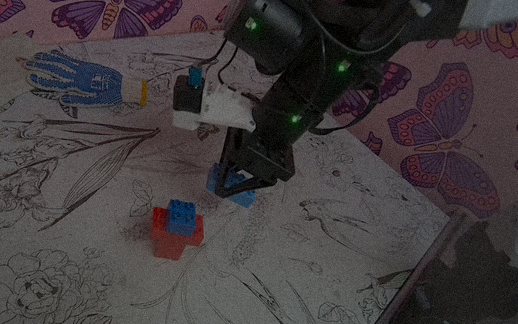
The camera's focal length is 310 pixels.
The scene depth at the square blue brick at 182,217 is thirty-five centimetres.
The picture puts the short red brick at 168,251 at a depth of thirty-seven centimetres.
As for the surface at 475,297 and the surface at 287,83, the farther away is the surface at 475,297.
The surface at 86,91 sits fifty-two centimetres from the camera.
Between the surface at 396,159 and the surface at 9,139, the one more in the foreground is the surface at 9,139.
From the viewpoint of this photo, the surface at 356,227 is sixty-one centimetres away.
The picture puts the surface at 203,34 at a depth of eighty-eight centimetres.
